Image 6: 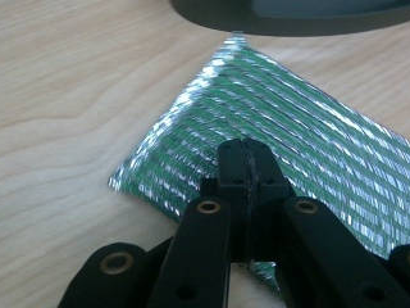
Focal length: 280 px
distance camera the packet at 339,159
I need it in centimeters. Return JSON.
{"estimate_cm": 12.9}
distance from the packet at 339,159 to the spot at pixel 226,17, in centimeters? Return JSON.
{"estimate_cm": 9.3}
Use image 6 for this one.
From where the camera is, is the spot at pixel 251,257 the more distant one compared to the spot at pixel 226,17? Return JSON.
{"estimate": false}
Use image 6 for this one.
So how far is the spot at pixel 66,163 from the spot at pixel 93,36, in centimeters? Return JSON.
{"estimate_cm": 7.2}
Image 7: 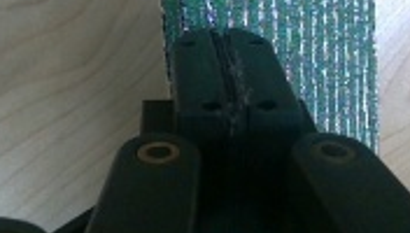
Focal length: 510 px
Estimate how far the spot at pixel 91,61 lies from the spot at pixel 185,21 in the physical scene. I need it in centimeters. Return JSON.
{"estimate_cm": 5.6}
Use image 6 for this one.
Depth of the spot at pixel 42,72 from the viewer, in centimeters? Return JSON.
{"estimate_cm": 14.6}
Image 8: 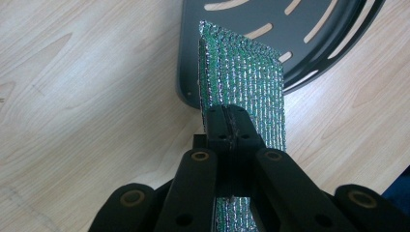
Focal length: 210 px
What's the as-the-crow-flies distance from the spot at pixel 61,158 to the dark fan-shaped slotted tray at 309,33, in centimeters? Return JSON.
{"estimate_cm": 31.2}
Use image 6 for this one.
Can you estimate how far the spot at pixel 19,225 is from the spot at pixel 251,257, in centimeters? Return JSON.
{"estimate_cm": 10.1}
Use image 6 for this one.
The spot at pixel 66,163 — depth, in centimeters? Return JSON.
{"estimate_cm": 13.0}
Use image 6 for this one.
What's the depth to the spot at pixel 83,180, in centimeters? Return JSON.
{"estimate_cm": 12.8}
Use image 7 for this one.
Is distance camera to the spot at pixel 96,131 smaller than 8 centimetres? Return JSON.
{"estimate": false}
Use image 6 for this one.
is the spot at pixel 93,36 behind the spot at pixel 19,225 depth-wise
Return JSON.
{"estimate": true}
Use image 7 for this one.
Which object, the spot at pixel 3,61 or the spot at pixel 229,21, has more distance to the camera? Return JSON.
{"estimate": "spot at pixel 3,61"}
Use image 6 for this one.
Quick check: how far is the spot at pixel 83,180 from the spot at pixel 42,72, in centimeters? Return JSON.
{"estimate_cm": 6.4}
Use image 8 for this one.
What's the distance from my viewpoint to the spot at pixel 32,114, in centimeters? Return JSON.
{"estimate_cm": 21.0}
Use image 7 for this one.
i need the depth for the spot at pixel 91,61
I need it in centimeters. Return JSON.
{"estimate_cm": 17.1}
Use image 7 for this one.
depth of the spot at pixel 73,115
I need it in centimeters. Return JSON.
{"estimate_cm": 17.4}
